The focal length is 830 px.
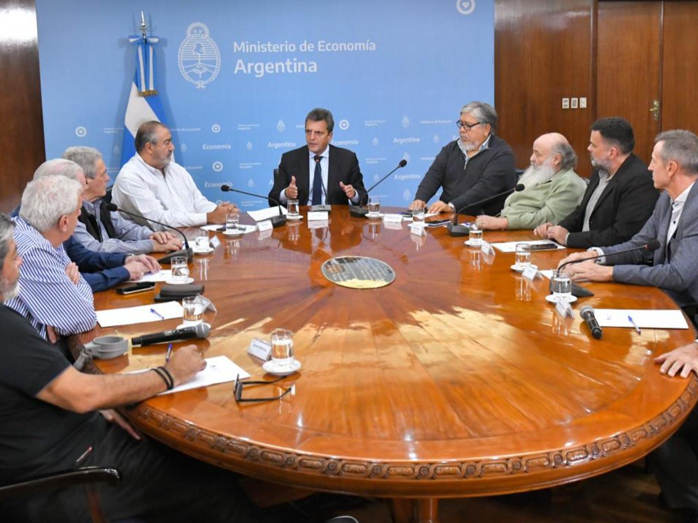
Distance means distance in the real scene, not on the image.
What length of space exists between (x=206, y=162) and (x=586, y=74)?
13.0 ft

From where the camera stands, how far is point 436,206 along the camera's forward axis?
4869 millimetres

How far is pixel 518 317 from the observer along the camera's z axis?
2.64m

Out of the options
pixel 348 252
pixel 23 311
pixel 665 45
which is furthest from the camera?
pixel 665 45

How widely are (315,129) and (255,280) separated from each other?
2.50 m

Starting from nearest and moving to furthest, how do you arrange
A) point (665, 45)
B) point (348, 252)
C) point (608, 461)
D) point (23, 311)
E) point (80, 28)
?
point (608, 461)
point (23, 311)
point (348, 252)
point (80, 28)
point (665, 45)

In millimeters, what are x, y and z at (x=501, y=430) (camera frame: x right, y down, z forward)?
(338, 376, 1820)

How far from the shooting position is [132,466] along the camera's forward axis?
7.03ft

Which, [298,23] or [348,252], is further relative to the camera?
[298,23]

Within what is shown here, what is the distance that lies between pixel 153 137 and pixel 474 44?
347 cm

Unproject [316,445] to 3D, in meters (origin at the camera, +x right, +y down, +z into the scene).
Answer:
(-0.07, 0.40, 1.79)

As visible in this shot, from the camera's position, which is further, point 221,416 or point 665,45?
point 665,45

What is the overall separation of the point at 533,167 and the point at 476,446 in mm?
3125

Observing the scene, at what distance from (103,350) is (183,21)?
496 cm

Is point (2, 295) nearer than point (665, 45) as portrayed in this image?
Yes

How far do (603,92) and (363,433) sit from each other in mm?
7799

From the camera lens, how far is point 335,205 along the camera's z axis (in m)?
5.51

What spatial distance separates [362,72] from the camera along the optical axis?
7037mm

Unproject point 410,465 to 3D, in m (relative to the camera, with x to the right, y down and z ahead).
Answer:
(0.13, 0.42, 1.70)

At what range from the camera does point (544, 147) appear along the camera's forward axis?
4430 mm

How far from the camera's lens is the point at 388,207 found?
5.33 meters

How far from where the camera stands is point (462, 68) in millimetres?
7112

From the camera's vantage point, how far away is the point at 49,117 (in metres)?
6.73
